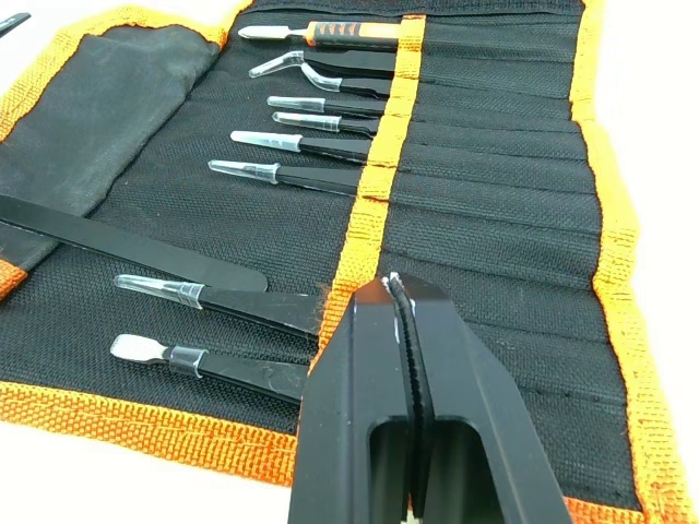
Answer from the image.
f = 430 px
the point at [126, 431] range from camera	0.096 m
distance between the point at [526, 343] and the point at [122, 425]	0.096 m
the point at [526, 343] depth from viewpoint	0.104 m
